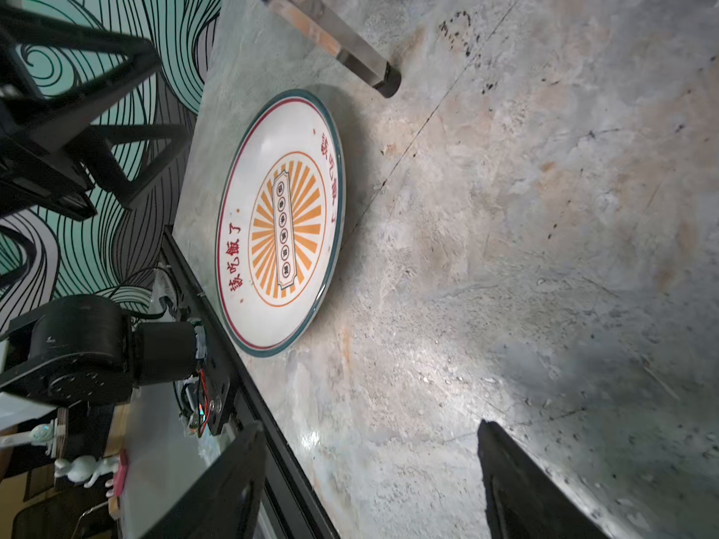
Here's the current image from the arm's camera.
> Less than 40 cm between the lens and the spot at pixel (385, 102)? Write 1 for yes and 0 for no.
1
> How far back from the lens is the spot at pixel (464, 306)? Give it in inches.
~5.7 in.
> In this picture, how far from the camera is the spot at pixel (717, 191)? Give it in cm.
~8.9 cm.
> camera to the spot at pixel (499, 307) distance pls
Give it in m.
~0.133 m.
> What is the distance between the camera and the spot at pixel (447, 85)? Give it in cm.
~16.1 cm.
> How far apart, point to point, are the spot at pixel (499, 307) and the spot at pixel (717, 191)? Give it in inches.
~3.0 in.
